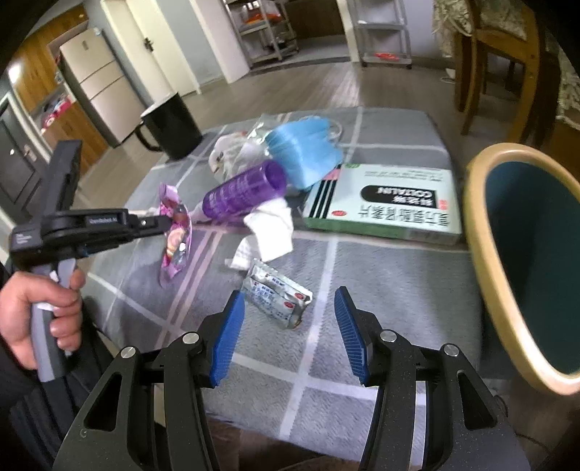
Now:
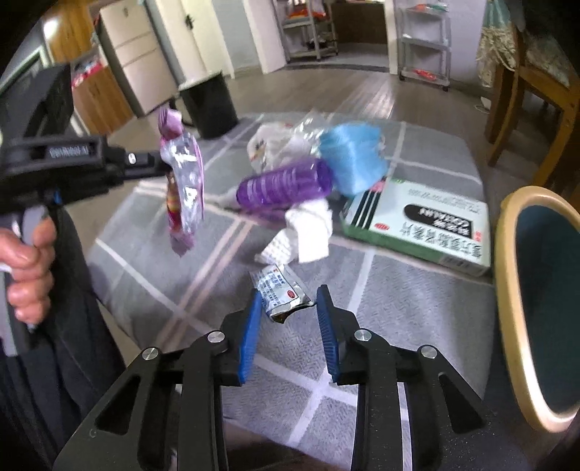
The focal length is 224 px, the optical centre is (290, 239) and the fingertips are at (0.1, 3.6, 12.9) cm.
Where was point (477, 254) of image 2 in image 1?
[444, 223]
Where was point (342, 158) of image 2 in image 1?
[288, 155]
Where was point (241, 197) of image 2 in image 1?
[207, 209]
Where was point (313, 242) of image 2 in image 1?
[273, 241]
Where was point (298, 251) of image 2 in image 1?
[260, 251]
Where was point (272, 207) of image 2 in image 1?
[237, 213]
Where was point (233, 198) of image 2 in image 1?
[200, 212]
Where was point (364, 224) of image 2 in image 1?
[321, 213]
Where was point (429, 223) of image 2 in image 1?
[389, 200]
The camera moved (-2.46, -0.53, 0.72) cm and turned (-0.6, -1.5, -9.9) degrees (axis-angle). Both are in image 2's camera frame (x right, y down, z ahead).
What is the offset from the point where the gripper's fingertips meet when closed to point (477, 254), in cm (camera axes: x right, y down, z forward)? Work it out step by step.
Same point in image 1: (444, 223)
Lens distortion: too large to triangulate
Depth by eye ≈ 12.6 cm
Right of the camera ≈ 14.2 cm
Down from the camera ≈ 1.2 cm
From the fingertips = (right, down, depth) - fingertips = (14.2, 1.2, 12.6) - (0.1, 3.6, 12.9) = (14.1, -2.4, -0.3) cm
Between the fingers? no
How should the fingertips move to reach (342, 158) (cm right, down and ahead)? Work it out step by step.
Same point in image 1: (288, 155)
Lens distortion: too large to triangulate
Depth by eye ≈ 15.7 cm
Right of the camera ≈ 3.8 cm
Down from the camera ≈ -6.1 cm
From the fingertips = (right, down, depth) - fingertips = (3.8, -6.1, 15.7) - (0.1, 3.6, 12.9) = (3.7, -9.7, 2.8) cm
Between the fingers? no
